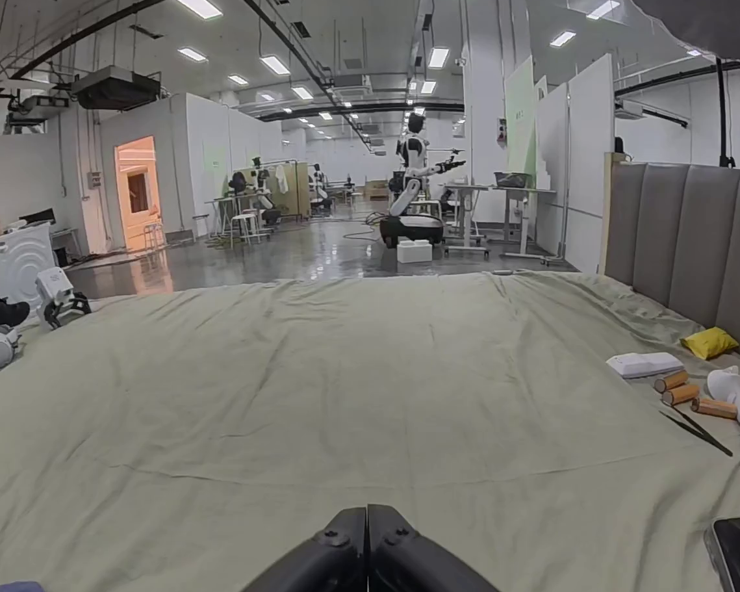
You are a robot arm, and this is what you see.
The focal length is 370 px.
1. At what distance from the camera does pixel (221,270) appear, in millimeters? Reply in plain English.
The range from the camera to pixel (221,270) is 3983 millimeters.
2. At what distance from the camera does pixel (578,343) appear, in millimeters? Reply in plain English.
The range from the camera to pixel (578,343) is 564 millimeters.
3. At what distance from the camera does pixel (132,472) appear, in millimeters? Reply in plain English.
The range from the camera to pixel (132,472) is 316 millimeters.
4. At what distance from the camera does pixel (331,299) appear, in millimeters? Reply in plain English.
The range from the camera to pixel (331,299) is 866 millimeters.
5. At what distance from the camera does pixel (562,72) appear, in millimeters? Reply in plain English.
The range from the camera to pixel (562,72) is 5717 millimeters.
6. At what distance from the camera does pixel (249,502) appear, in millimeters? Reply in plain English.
The range from the camera to pixel (249,502) is 288 millimeters.
